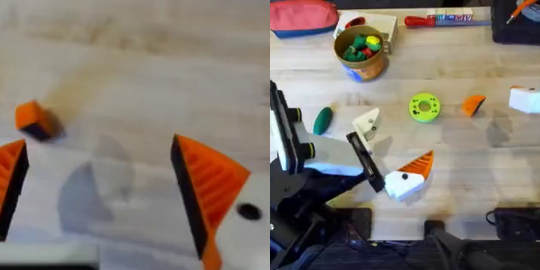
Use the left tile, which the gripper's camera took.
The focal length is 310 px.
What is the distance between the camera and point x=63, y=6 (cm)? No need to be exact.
40 cm.

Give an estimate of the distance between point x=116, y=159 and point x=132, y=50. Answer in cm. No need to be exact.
14 cm.

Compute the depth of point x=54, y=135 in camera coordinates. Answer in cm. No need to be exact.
36 cm.

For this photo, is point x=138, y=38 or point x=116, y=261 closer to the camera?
Point x=116, y=261.

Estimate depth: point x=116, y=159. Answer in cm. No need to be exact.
36 cm.

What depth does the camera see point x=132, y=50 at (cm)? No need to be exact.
39 cm.

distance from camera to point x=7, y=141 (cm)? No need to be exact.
36 cm.

